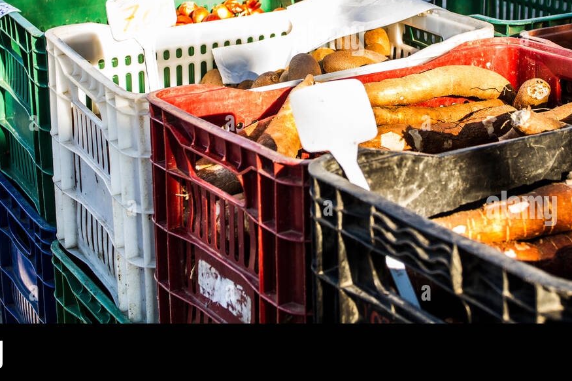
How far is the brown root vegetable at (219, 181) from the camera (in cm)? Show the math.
Endpoints: (199, 169), (242, 192)
True size ~ 9.5 cm
Size in the image = sqrt((242 - 199)**2 + (192 - 169)**2) = 49 px
Focal length ~ 920 px
Depth = focal length * true size / size in the image = 920 * 9.5 / 49 = 178.4 cm
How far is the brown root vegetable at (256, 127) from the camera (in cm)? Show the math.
Endpoints: (273, 115), (254, 141)
True size ~ 6.4 cm
Size in the image = sqrt((273 - 254)**2 + (141 - 115)**2) = 32 px
Depth = focal length * true size / size in the image = 920 * 6.4 / 32 = 184.0 cm
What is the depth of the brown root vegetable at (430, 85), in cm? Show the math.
Endpoints: (364, 85), (509, 82)
True size ~ 31.2 cm
Size in the image = sqrt((509 - 364)**2 + (85 - 82)**2) = 145 px
Depth = focal length * true size / size in the image = 920 * 31.2 / 145 = 198.0 cm
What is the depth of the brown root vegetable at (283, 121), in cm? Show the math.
Endpoints: (312, 75), (264, 146)
True size ~ 16.2 cm
Size in the image = sqrt((312 - 264)**2 + (146 - 75)**2) = 86 px
Depth = focal length * true size / size in the image = 920 * 16.2 / 86 = 173.3 cm
